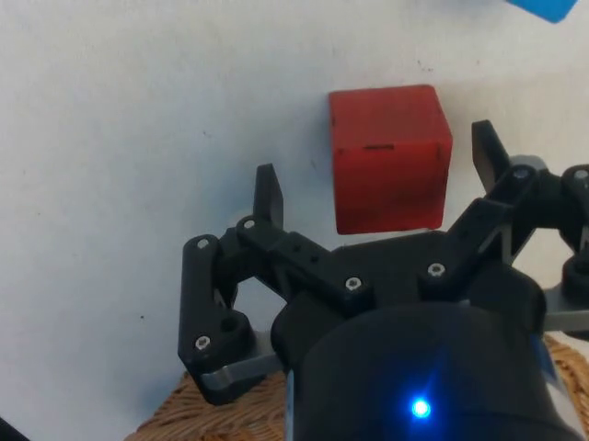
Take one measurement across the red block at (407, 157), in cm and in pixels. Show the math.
True size ≈ 4.7 cm
Opposite edges: (333, 163), (450, 155)
Size in the image = √((450 - 333)² + (163 - 155)²) = 117 px
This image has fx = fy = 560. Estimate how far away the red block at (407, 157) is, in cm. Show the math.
Depth = focal length × true size / size in the image = 560 × 4.7 / 117 = 22.5 cm
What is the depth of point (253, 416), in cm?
33.5
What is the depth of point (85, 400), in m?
0.447
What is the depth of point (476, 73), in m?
0.261
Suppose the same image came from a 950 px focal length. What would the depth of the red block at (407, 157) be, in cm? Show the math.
Depth = focal length × true size / size in the image = 950 × 4.7 / 117 = 38.2 cm
